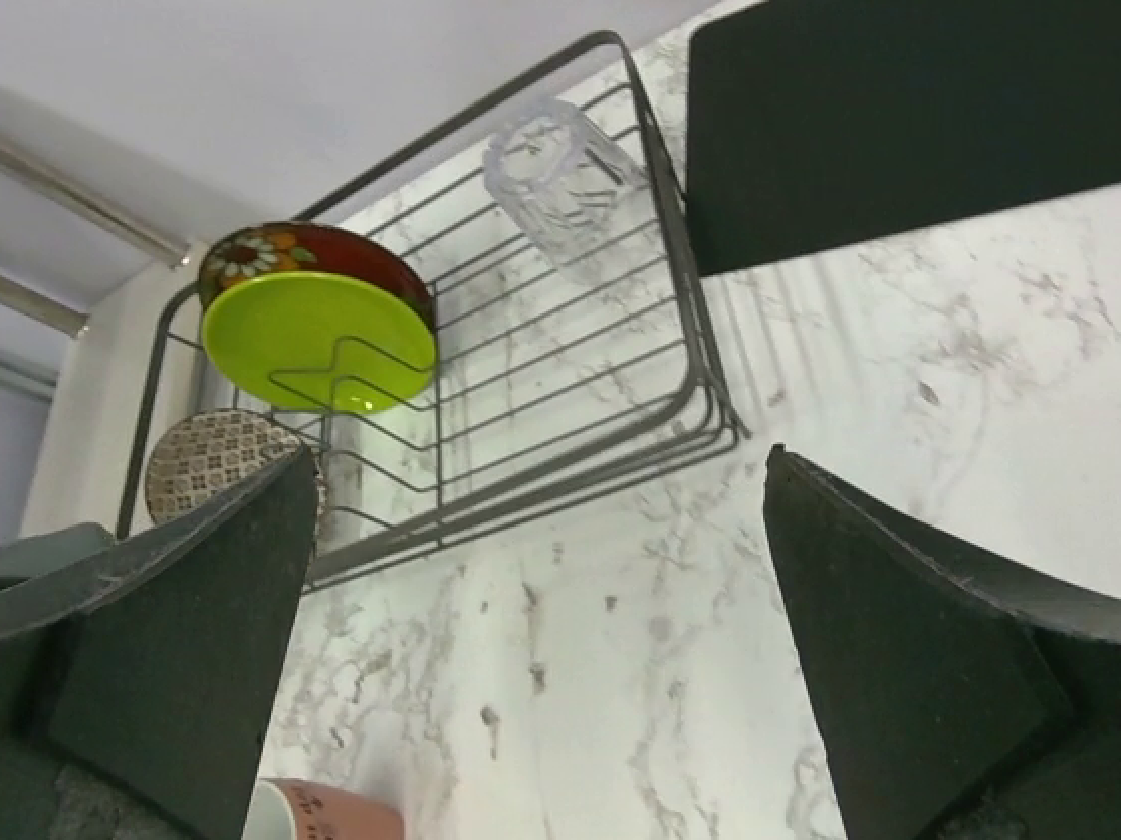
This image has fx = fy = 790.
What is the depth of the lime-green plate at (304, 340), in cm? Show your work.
True size ≈ 14.9 cm
Edge pixels: (203, 335), (435, 348)
Size in the image = sqrt((435 - 203)^2 + (348 - 335)^2) = 232 px
Distance from the camera = focal length * true size / size in the image = 790 * 14.9 / 232 = 50.7 cm
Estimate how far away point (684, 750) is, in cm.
36.6
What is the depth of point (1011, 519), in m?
0.332
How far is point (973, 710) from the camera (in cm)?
7.7
